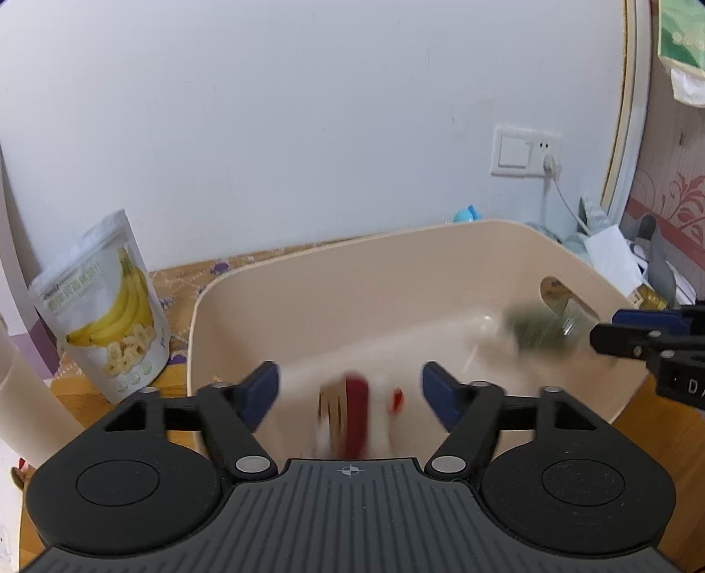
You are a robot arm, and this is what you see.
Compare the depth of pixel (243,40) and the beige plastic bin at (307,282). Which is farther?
pixel (243,40)
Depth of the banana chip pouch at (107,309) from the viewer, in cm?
23.1
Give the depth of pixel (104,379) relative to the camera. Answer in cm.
23.4
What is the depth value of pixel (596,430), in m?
0.061
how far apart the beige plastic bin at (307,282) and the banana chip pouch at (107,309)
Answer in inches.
7.1
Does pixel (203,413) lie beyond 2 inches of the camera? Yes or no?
Yes
